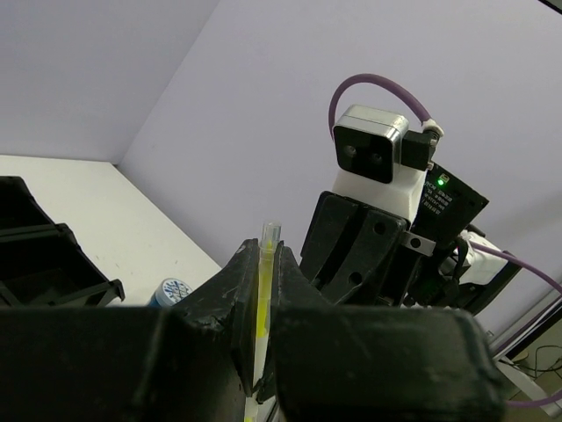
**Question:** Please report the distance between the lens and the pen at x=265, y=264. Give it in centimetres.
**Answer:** 13.3

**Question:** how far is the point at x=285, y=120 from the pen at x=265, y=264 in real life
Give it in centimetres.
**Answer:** 73.4

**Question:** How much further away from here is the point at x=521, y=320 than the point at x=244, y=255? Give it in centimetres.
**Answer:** 59.1

